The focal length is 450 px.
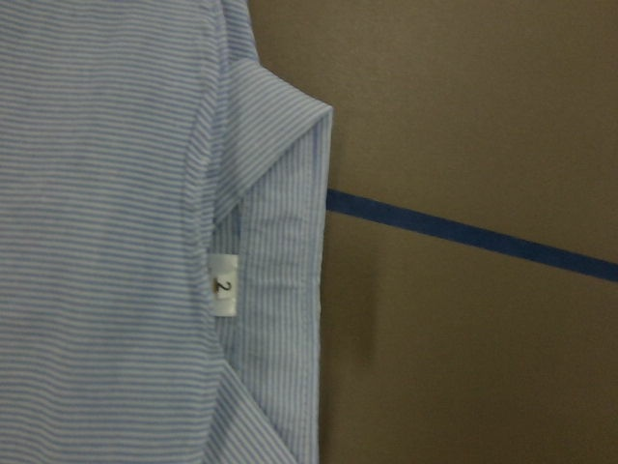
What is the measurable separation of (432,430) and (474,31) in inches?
7.91

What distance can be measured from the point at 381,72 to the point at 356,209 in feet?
0.227

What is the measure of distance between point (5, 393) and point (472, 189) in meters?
0.216

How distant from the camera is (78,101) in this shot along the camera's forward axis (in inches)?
6.83

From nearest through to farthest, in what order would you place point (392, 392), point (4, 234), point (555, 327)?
point (4, 234)
point (392, 392)
point (555, 327)

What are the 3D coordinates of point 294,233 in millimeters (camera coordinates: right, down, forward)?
(-7, 1, 191)

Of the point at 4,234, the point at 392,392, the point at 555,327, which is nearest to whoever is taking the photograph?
the point at 4,234

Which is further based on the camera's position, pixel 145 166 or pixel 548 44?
pixel 548 44

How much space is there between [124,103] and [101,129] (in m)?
0.013

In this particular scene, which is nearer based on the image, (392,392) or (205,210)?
(205,210)

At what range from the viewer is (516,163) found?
231 millimetres

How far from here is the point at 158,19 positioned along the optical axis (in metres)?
0.185

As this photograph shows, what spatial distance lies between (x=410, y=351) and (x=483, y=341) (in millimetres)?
39

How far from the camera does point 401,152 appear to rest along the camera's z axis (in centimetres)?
21.7

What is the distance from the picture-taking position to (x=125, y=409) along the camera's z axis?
16.2cm

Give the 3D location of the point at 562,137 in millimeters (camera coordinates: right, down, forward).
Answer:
(136, -50, 240)

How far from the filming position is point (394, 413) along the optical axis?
0.205 meters

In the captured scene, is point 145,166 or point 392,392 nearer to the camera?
point 145,166

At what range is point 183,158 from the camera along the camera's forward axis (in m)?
0.179

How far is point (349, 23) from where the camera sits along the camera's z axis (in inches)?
8.54

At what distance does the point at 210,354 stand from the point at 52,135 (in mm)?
103

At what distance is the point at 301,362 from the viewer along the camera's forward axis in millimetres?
189

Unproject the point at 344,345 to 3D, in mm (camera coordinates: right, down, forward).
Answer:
(15, 52, 202)
